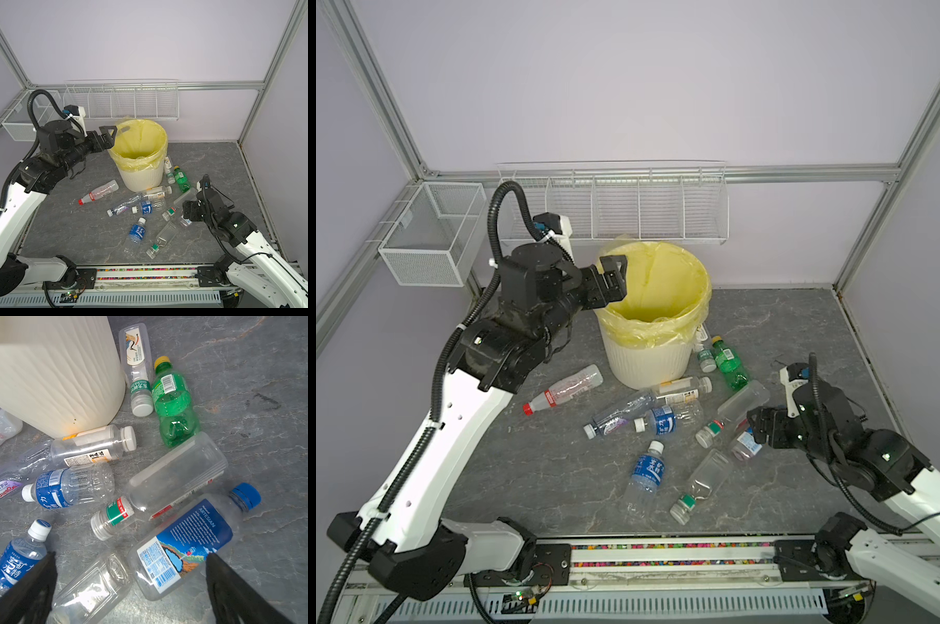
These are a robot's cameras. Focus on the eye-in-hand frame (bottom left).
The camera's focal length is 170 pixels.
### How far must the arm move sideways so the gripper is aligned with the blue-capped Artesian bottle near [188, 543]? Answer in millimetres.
68 right

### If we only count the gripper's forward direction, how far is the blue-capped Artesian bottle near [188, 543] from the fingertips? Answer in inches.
3.0

